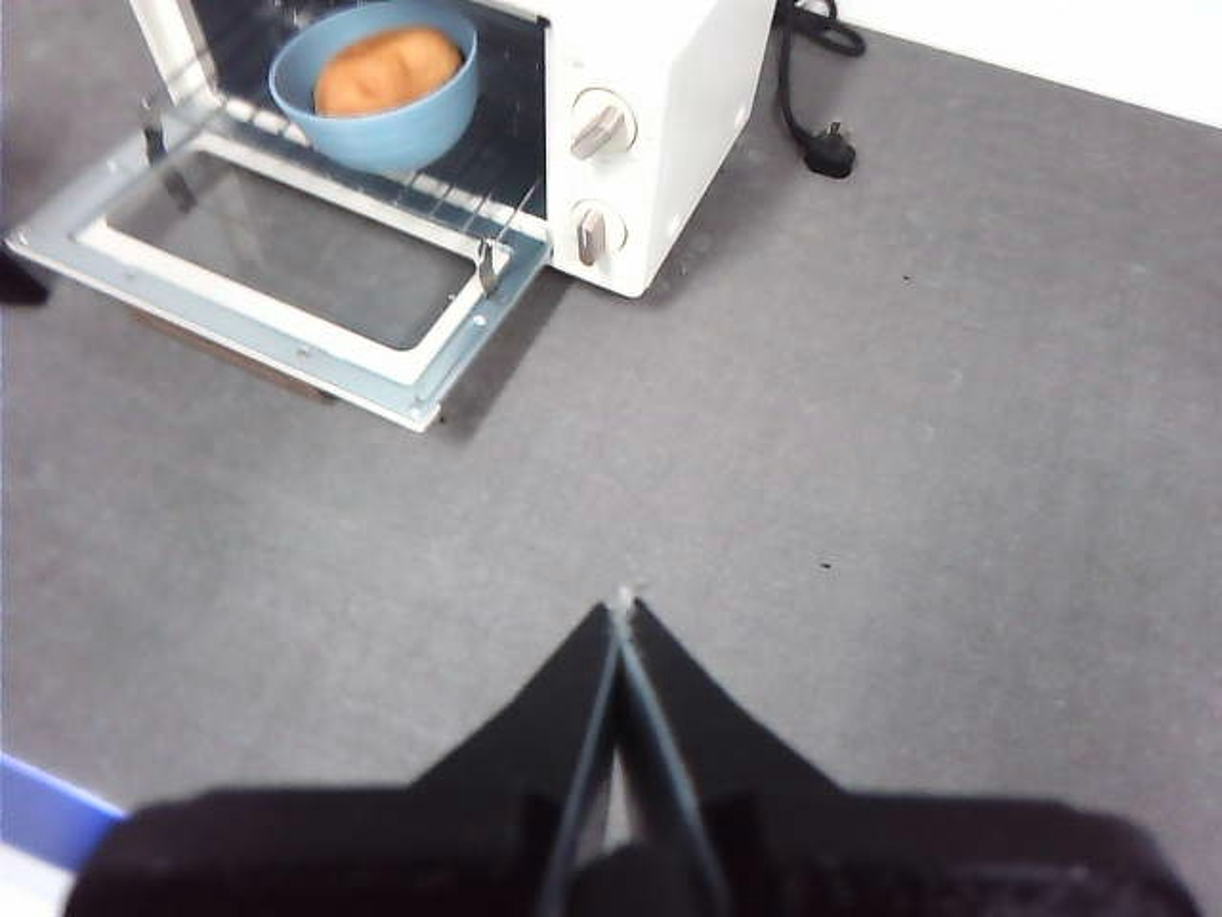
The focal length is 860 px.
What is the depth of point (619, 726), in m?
0.12
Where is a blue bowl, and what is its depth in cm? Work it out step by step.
Location: (401, 138)
Endpoints: (270, 85), (478, 85)
Span in the image = 478 − 270 = 208 px
Actual span ≈ 11.6 cm
Distance = focal length × actual span / span in the image = 860 × 11.6 / 208 = 48.0 cm
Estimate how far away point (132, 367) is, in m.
0.54
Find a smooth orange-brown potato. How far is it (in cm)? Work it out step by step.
Location: (392, 67)
Endpoints: (316, 91), (457, 49)
Span in the image = √((457 − 316)² + (91 − 49)²) = 147 px
Actual span ≈ 8.3 cm
Distance = focal length × actual span / span in the image = 860 × 8.3 / 147 = 48.6 cm
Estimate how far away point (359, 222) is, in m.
0.62
